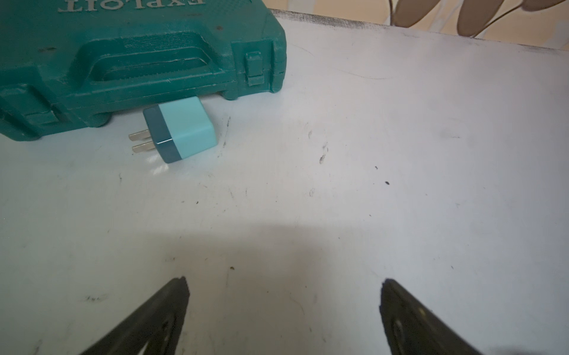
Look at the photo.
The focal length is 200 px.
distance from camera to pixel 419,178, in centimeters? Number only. 18.7
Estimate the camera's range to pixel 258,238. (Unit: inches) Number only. 5.7
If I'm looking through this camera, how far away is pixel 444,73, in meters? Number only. 0.283
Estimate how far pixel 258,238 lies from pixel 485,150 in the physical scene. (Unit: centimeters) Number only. 25.8
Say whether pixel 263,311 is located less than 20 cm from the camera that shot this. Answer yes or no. yes
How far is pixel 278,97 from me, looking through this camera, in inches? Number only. 8.7
